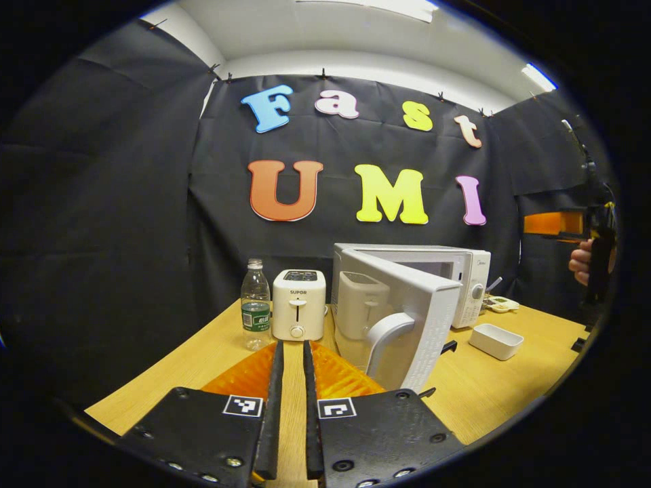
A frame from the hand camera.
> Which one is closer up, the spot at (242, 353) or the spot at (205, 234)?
That's the spot at (242, 353).
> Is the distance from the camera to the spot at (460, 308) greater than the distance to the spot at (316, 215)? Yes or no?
no
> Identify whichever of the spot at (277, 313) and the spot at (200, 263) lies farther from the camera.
the spot at (200, 263)
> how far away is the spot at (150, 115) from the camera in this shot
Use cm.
Around 45.0 centimetres.
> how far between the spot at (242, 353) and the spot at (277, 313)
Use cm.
Roughly 12.7 centimetres.
